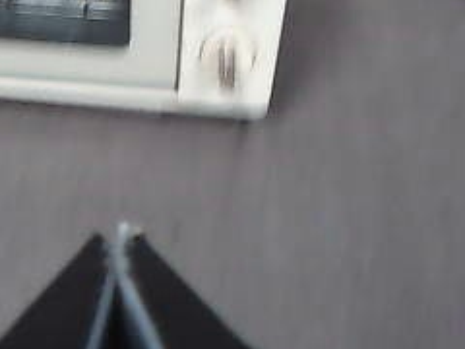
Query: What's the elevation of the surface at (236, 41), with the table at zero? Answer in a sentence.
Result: Its height is 3.7 inches.
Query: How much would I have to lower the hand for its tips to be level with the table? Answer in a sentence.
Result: The tips are 14.1 inches up.
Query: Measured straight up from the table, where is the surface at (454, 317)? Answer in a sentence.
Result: Its height is 0.0 inches.
